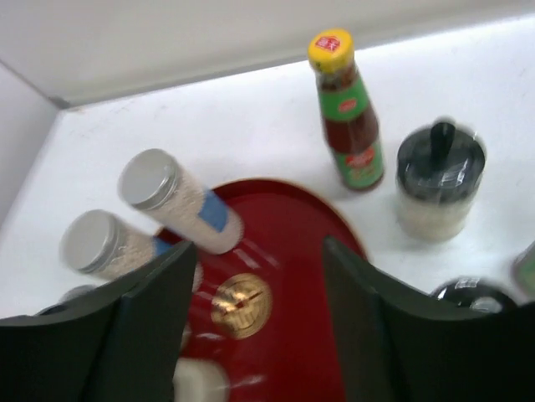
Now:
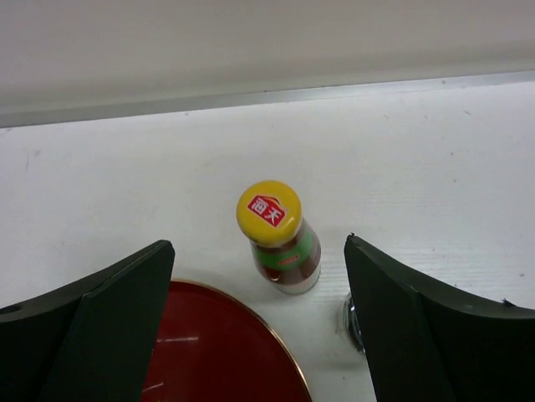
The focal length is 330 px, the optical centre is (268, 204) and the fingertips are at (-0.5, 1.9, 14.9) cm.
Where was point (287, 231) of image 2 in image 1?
[341, 56]
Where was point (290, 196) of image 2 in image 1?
[344, 34]
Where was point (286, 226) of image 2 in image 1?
[341, 52]
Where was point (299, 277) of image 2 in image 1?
[359, 146]
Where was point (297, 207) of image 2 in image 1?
[349, 40]
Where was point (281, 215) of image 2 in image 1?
[337, 44]
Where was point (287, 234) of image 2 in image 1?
[342, 60]
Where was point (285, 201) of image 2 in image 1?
[340, 36]
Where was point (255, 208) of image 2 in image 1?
[320, 43]
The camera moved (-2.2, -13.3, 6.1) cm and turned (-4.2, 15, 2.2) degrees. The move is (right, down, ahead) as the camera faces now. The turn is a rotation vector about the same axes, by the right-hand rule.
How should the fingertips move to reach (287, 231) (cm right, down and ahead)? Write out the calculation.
Match in image 1: (341, 56)
Lens distortion: small
Corrected for the turn = (341, 56) rotated by (4.2, -15, -2.2) degrees = (248, 28)
Disparity in y = 28 - 231 = -203 px
Pixels from centre = 28 - 204 = -176 px
Depth = (focal length * move down - pixels from centre * move ahead) / disparity = (330 * (-13.3) - (-176) * 6.1) / (-203) = (-4389 - (-1073.6)) / (-203) = -3315.4 / (-203) = 16.3 cm
Right of the camera = (x - centre x) * depth / focal length = (287 - 268) * 16.3 / 330 = 0.9 cm
Down from the camera = (y - centre y) * depth / focal length = (231 - 204) * 16.3 / 330 = 1.3 cm
From the fingertips = (right, down, depth) - fingertips = (0.9, 1.3, 16.3) - (-0.5, 1.9, 14.9) = (1.4, -0.6, 1.4) cm
Would the fingertips close on that exact spot? maybe
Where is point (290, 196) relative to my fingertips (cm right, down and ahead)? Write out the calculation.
Match in image 1: (344, 34)
Lens distortion: small
Corrected for the turn = (344, 34) rotated by (4.2, -15, -2.2) degrees = (250, 5)
Disparity in y = 5 - 196 = -191 px
Pixels from centre = 5 - 204 = -199 px
Depth = (focal length * move down - pixels from centre * move ahead) / disparity = (330 * (-13.3) - (-199) * 6.1) / (-191) = (-4389 - (-1213.9)) / (-191) = -3175.1 / (-191) = 16.6 cm
Right of the camera = (x - centre x) * depth / focal length = (290 - 268) * 16.6 / 330 = 1.1 cm
Down from the camera = (y - centre y) * depth / focal length = (196 - 204) * 16.6 / 330 = -0.4 cm
From the fingertips = (right, down, depth) - fingertips = (1.1, -0.4, 16.6) - (-0.5, 1.9, 14.9) = (1.6, -2.3, 1.7) cm
Would the fingertips close on that exact spot? no
